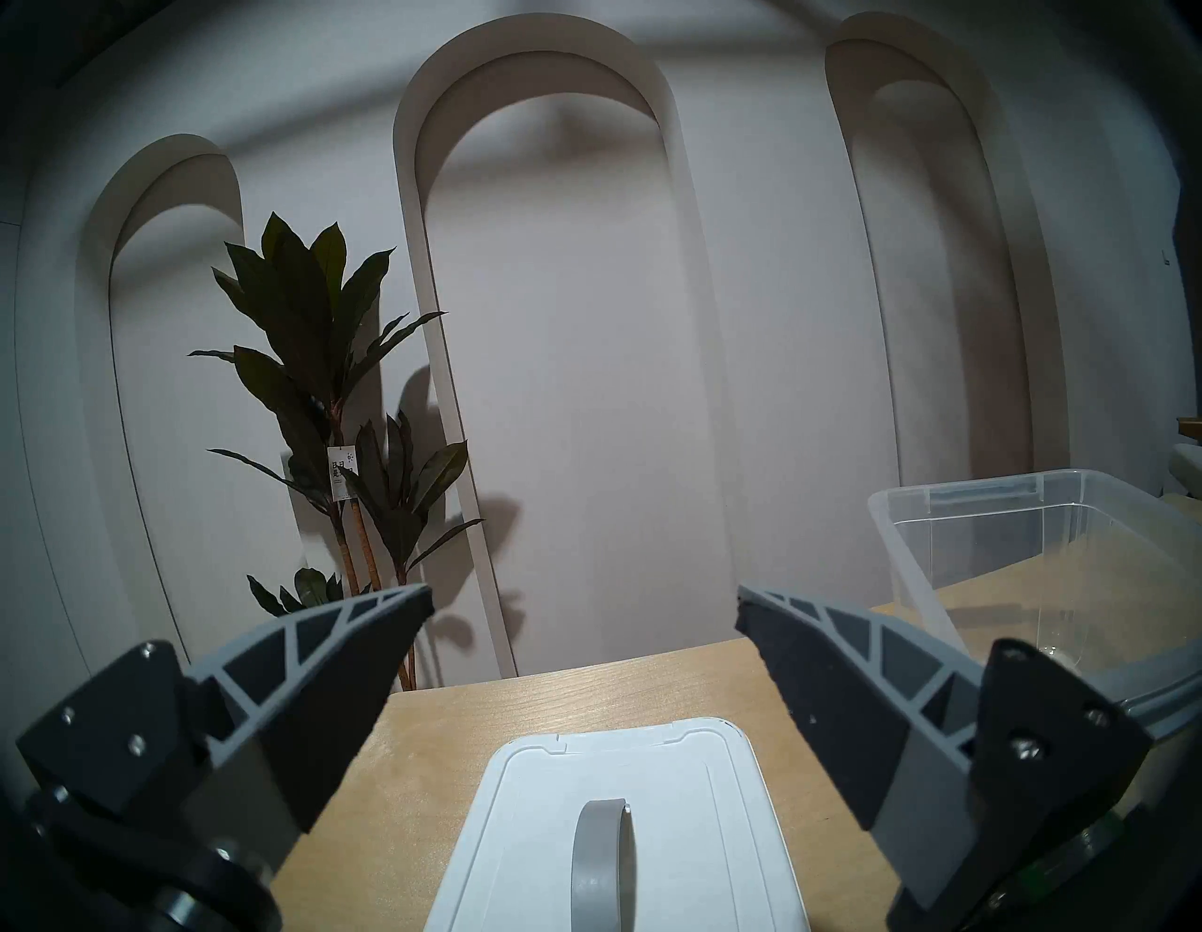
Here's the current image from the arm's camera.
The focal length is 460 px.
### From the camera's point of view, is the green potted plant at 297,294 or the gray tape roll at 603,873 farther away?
The green potted plant.

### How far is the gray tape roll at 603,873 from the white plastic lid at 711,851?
7.9 cm.

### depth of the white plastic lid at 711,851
24.2 cm.

